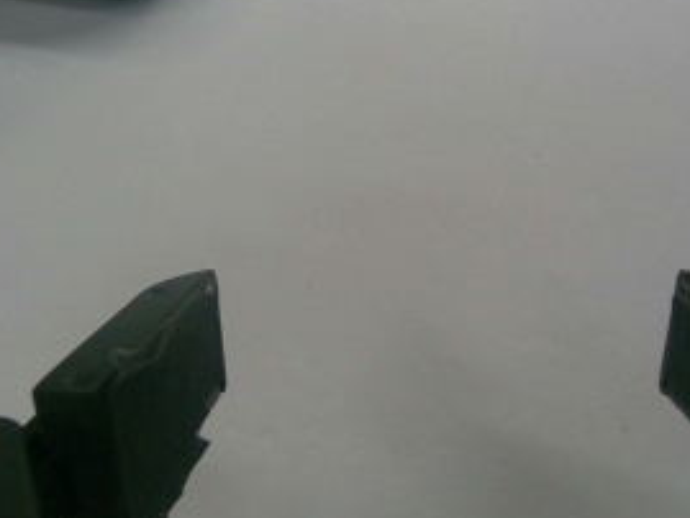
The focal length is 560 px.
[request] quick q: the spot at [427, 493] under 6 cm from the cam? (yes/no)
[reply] no
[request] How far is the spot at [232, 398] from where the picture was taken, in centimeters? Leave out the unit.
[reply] 14.6
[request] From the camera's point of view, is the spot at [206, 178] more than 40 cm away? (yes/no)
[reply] no
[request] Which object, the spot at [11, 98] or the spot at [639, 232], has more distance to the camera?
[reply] spot at [11, 98]
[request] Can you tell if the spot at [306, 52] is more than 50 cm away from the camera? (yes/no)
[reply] no
